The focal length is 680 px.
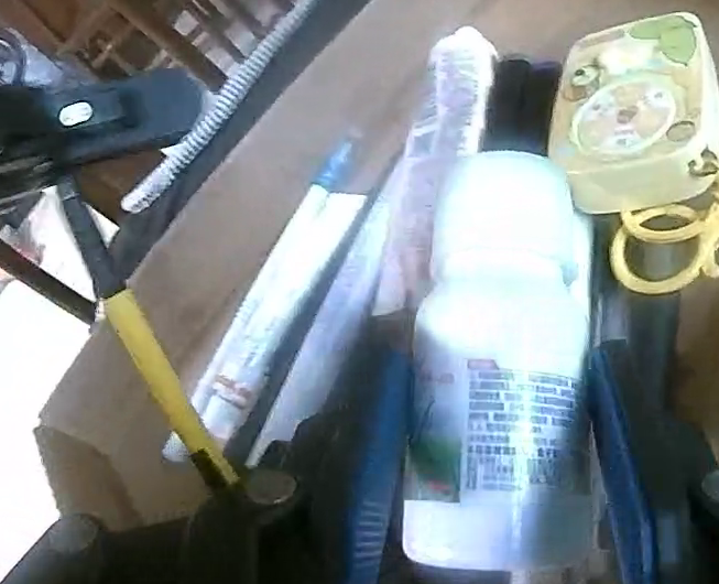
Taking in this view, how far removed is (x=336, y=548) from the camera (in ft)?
0.271

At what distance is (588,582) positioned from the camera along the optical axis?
0.447 ft

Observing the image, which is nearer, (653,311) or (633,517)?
(633,517)

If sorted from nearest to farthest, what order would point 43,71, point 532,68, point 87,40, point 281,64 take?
point 532,68 < point 281,64 < point 43,71 < point 87,40

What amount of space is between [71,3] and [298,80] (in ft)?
6.839

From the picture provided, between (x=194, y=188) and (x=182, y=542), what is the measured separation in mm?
275

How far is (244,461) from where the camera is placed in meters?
0.210

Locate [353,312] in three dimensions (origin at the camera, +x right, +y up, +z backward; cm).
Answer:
(-0.2, -0.6, -21.3)

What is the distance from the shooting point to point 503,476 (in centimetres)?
10.9

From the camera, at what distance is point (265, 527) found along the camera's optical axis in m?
0.083

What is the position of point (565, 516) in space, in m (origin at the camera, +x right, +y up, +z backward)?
(0.033, -0.039, -0.109)

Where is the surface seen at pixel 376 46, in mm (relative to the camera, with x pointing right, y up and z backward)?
(5, 100, -268)

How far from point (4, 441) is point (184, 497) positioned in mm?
1895

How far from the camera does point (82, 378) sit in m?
0.255

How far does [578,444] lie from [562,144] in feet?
0.297

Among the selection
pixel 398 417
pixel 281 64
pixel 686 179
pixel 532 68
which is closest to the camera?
pixel 398 417

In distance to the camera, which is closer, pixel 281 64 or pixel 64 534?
pixel 64 534

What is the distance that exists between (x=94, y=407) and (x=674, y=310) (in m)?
0.218

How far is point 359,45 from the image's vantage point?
0.870 feet

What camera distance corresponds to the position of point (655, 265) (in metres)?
0.160

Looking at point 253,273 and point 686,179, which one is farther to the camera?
point 253,273

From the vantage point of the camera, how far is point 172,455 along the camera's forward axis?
9.54 inches
